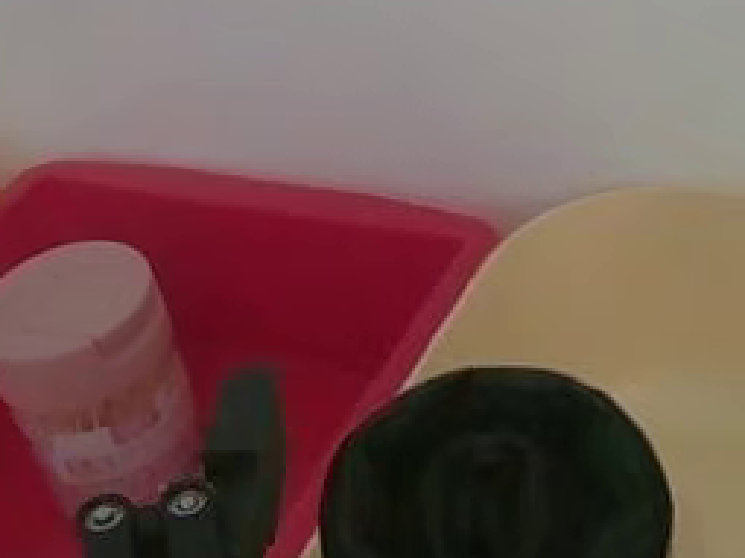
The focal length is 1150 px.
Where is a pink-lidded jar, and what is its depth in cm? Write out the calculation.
Pixel: (74, 334)
Opposite edges: (12, 409), (175, 344)
Span in pixels = √((175 - 12)² + (409 - 344)²) = 175 px
True span ≈ 4.6 cm
Distance = focal length × true span / span in pixels = 1150 × 4.6 / 175 = 30.2 cm
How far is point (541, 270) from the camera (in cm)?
33.1
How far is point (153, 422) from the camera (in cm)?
32.4
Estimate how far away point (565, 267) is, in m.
0.34
